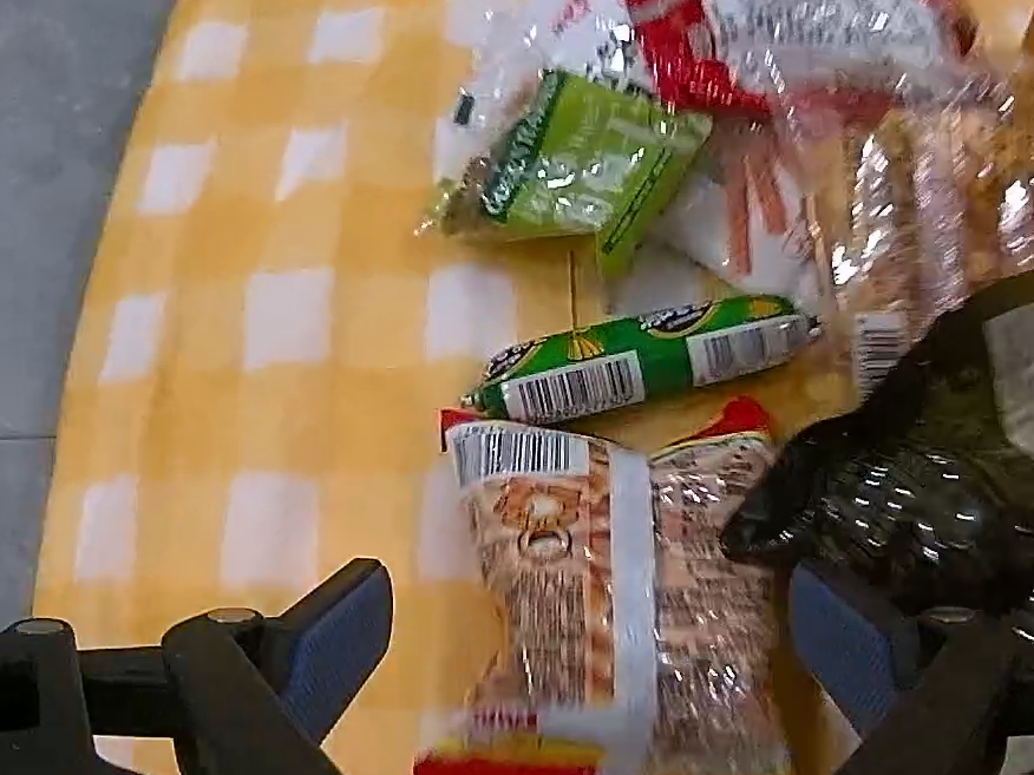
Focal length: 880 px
If a laser dot intended for the green sausage tube fell on the black packet located at 929,487, would the dot be off to the right or left of where it should be? -> right
Were the black packet located at 929,487 swapped with the green packet located at 575,169, would the black packet located at 929,487 move toward the left side of the frame? -> yes
If the robot must leave behind whichever item appears nearer the bottom of the photo, which of the green sausage tube or the red packet located at 776,27 does it take? -> the red packet
